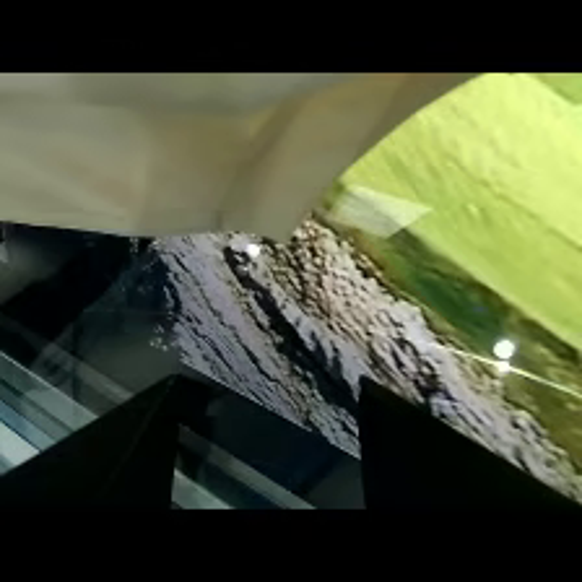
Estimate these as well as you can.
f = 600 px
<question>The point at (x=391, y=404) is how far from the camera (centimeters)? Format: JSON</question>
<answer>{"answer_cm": 14.5}</answer>
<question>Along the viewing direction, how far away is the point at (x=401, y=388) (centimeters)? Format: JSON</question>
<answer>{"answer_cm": 22.3}</answer>
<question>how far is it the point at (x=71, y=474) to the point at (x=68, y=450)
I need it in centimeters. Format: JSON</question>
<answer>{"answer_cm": 1.1}</answer>
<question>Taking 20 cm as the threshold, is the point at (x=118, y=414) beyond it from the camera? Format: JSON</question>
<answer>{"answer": false}</answer>
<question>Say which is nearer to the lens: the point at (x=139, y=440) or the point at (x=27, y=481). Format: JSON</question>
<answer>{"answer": "point at (x=27, y=481)"}</answer>
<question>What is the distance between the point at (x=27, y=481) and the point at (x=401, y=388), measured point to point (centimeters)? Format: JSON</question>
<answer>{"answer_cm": 15.1}</answer>
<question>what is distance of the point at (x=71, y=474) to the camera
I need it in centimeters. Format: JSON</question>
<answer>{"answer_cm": 10.8}</answer>
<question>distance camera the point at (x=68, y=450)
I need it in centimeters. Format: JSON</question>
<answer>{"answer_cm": 11.8}</answer>
